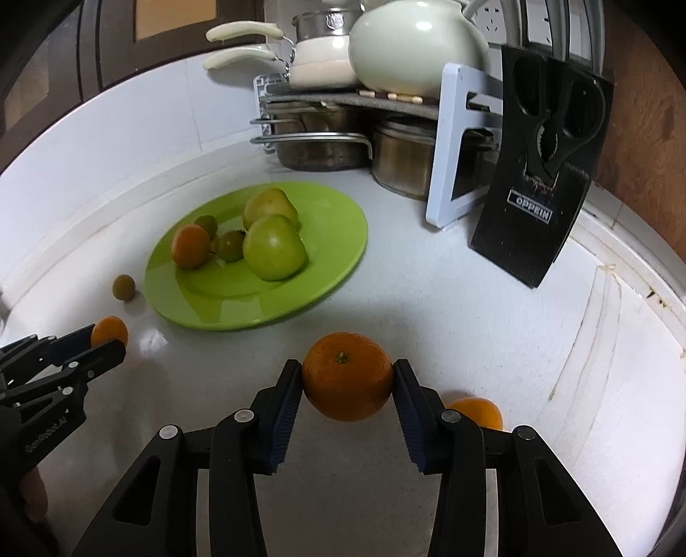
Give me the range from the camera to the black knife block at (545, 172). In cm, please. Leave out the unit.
14.7
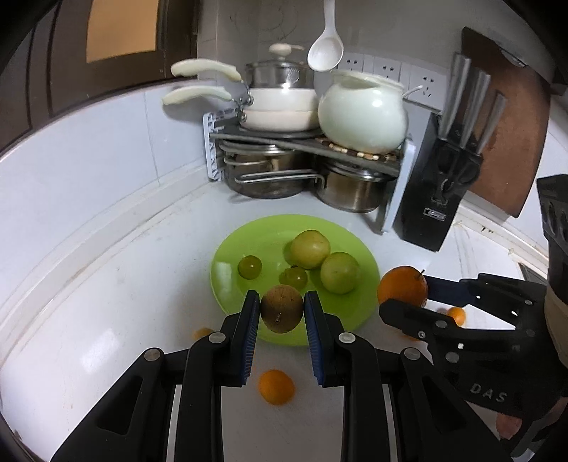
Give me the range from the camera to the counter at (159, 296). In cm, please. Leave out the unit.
25.0
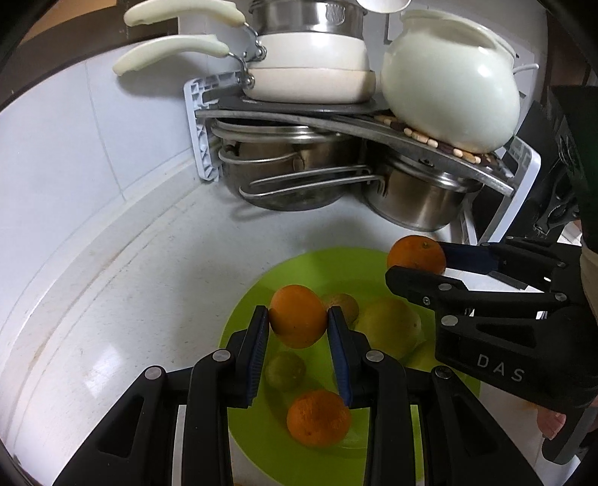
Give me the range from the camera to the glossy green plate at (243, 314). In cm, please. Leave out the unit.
17.5
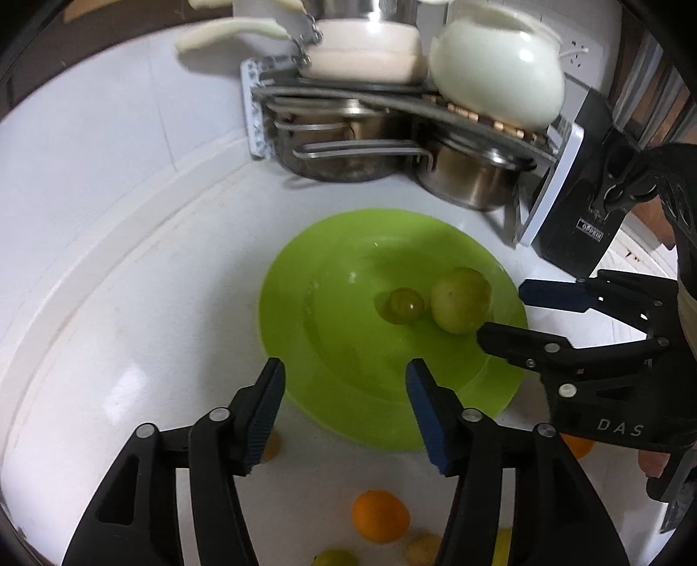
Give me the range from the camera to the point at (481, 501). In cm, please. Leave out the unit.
4.1
